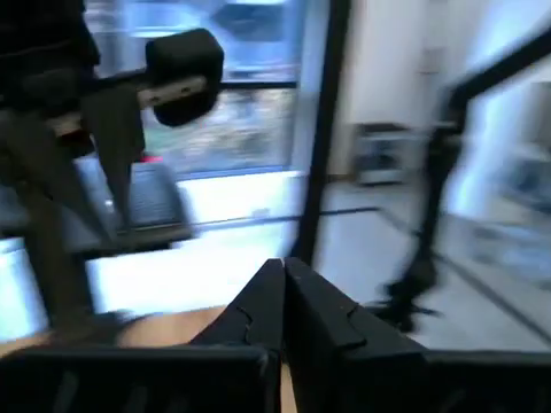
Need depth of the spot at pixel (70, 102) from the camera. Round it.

0.2 m.

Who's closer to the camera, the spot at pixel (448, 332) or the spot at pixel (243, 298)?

The spot at pixel (243, 298).

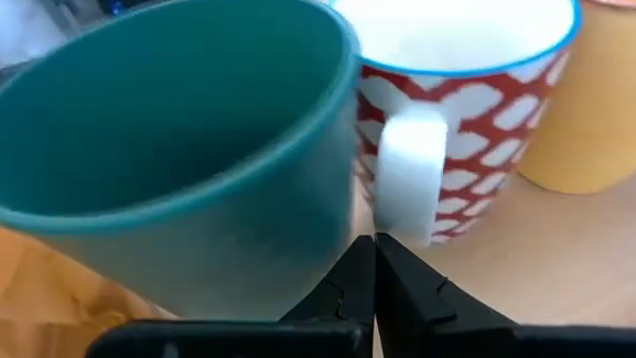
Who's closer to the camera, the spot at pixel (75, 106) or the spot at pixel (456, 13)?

The spot at pixel (75, 106).

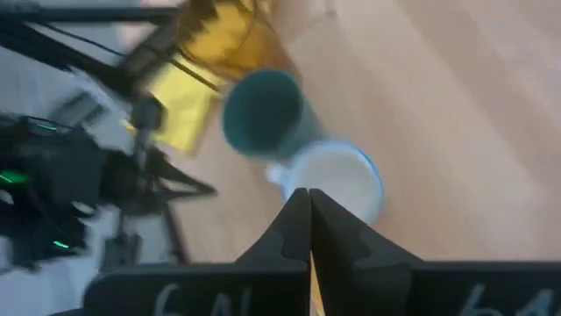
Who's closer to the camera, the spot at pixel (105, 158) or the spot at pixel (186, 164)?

The spot at pixel (105, 158).

